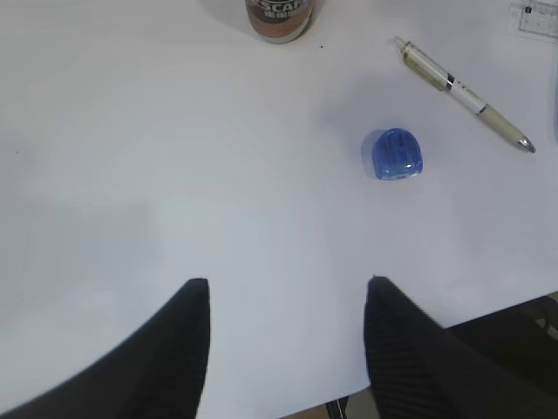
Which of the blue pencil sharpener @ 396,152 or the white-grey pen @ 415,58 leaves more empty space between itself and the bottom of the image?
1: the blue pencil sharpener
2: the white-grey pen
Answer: 2: the white-grey pen
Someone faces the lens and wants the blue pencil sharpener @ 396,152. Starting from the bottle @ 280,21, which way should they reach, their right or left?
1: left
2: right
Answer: 1: left
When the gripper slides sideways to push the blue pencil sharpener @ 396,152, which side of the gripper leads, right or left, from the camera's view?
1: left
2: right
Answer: 2: right
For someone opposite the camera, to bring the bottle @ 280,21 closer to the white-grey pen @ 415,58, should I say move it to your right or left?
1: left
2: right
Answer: 1: left
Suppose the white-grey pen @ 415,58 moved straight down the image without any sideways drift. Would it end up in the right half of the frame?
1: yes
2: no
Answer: 1: yes
